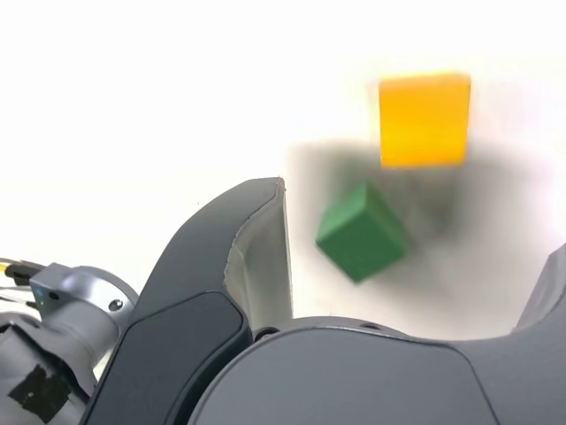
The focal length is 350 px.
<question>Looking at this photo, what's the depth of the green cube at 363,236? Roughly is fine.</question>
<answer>approximately 8 inches</answer>
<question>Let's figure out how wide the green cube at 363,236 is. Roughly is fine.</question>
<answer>approximately 2 inches</answer>
